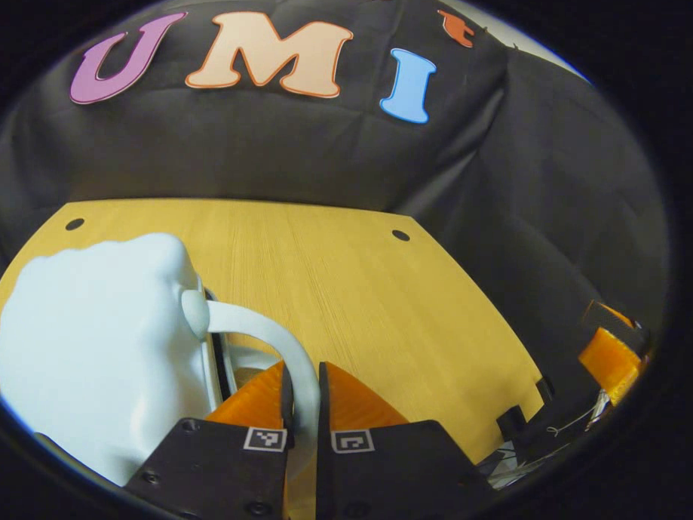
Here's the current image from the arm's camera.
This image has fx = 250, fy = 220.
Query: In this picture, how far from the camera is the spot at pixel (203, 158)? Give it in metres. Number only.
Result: 0.452
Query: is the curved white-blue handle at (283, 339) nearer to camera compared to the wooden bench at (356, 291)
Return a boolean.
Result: True
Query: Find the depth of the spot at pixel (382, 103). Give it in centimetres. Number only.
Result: 50.7
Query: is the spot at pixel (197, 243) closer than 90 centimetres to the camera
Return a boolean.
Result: True
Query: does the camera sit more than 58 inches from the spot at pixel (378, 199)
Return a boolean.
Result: False
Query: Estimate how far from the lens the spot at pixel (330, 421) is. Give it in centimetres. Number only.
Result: 7.6
